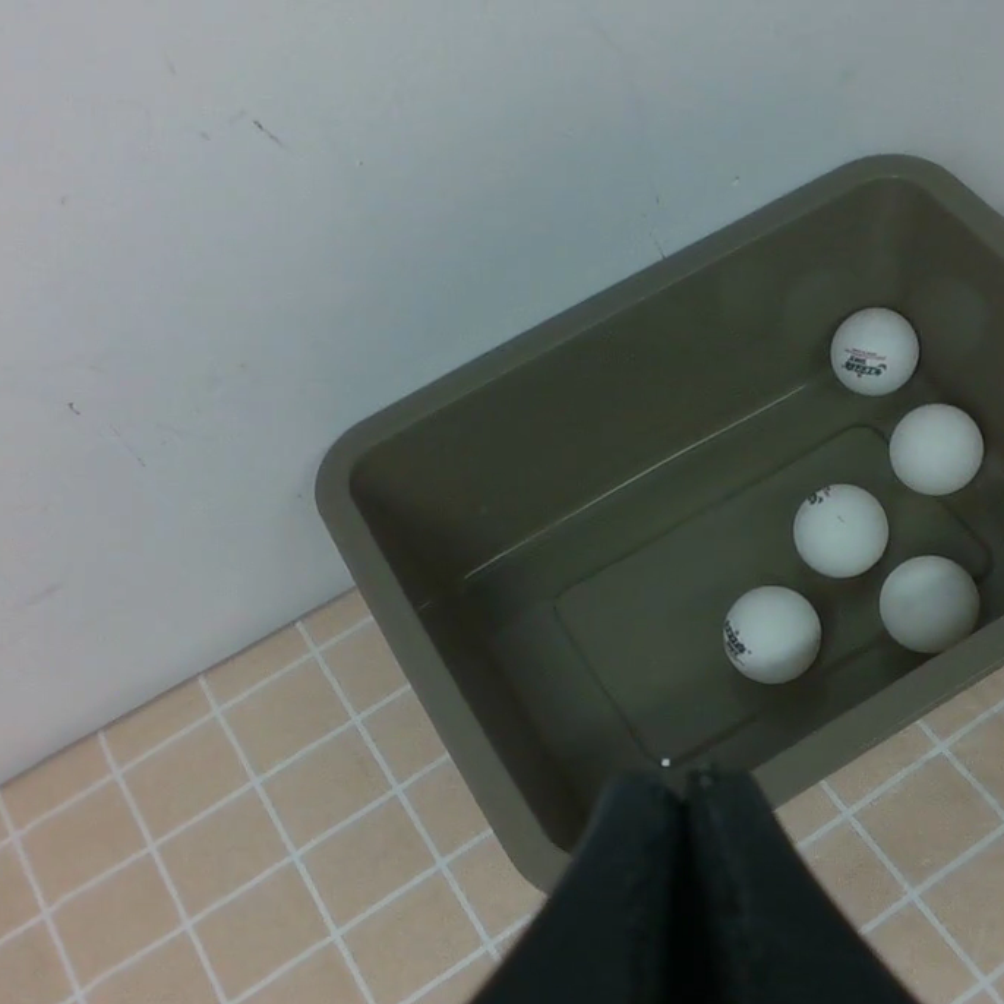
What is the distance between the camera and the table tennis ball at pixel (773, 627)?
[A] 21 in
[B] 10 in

[A] 21 in

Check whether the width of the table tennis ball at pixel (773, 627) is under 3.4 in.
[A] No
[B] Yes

[B] Yes

